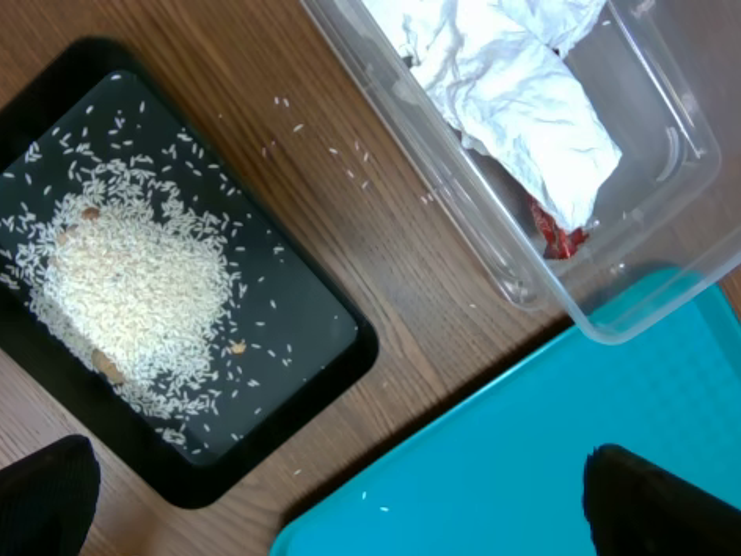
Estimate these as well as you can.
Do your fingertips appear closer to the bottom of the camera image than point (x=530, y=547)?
no
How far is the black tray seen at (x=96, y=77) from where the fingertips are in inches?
13.1
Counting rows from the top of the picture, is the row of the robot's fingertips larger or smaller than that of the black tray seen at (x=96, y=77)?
larger
